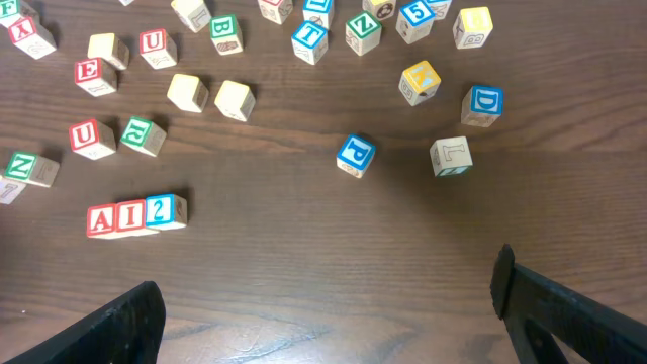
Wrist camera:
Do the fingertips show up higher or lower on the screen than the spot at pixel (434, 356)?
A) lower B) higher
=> B) higher
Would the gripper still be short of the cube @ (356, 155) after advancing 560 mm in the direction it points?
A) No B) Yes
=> A) No
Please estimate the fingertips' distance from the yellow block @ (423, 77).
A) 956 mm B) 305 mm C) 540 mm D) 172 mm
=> B) 305 mm
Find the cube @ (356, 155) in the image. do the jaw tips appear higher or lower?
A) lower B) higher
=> A) lower
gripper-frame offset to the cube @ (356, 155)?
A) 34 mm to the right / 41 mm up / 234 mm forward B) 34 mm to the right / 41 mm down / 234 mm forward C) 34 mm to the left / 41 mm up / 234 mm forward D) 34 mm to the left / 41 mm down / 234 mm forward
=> B) 34 mm to the right / 41 mm down / 234 mm forward
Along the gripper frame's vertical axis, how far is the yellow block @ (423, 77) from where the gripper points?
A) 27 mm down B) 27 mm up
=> B) 27 mm up
